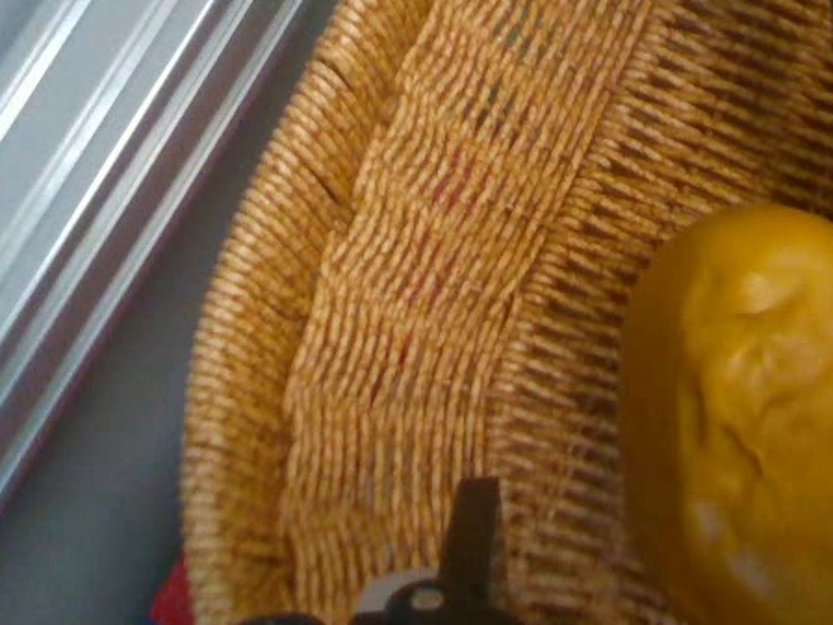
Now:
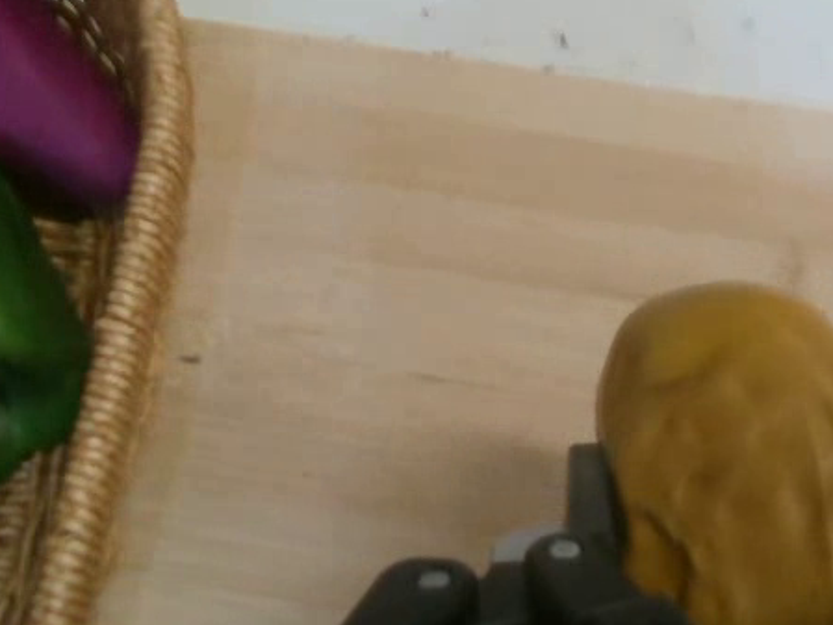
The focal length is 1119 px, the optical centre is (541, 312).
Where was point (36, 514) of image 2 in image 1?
out of view
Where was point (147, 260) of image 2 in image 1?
out of view
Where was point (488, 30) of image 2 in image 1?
out of view
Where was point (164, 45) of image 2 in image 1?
out of view
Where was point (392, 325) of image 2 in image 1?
out of view
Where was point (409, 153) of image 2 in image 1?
out of view
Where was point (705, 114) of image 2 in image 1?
out of view
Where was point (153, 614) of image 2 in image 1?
out of view
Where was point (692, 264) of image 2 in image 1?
out of view
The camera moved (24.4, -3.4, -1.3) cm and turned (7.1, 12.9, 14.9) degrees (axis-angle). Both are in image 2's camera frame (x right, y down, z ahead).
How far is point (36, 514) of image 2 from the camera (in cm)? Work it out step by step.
In image 1: out of view, so can't triangulate
Depth ≈ 29.5 cm
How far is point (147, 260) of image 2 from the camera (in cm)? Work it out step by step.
In image 1: out of view, so can't triangulate
Depth ≈ 24.8 cm
